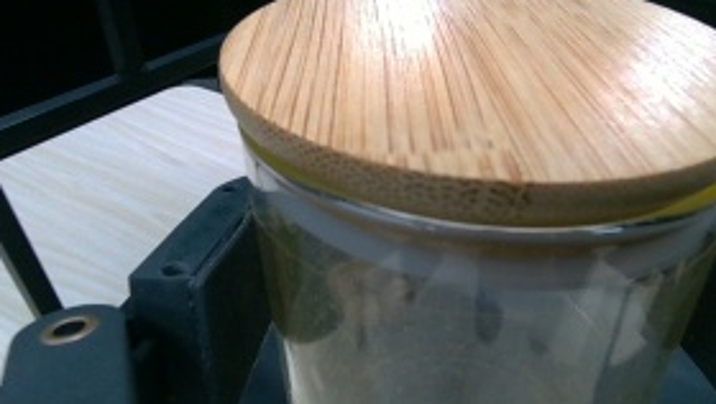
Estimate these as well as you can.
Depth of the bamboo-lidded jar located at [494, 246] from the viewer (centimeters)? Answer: Estimated at 4.5 centimetres.
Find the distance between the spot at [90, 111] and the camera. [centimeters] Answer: I'd estimate 25.5 centimetres.
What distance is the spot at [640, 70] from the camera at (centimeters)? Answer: Roughly 5.8 centimetres from the viewpoint.
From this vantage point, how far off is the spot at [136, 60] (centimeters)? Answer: I'd estimate 26.5 centimetres.
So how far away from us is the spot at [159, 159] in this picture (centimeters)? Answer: 46.9 centimetres or so.
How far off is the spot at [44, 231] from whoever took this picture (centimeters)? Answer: Somewhere near 39.8 centimetres.
